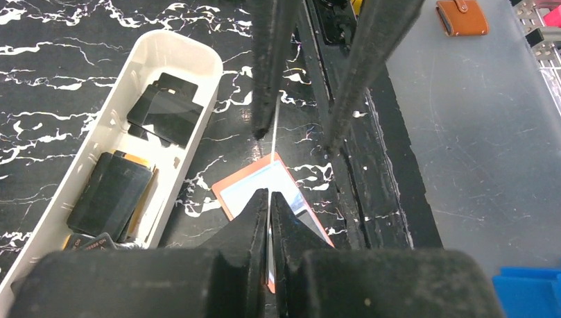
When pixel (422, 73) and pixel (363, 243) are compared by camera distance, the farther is pixel (422, 73).
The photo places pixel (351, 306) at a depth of 3.0 cm.
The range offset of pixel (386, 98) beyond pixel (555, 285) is 13.4 cm.
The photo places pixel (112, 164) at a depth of 33.2 cm.
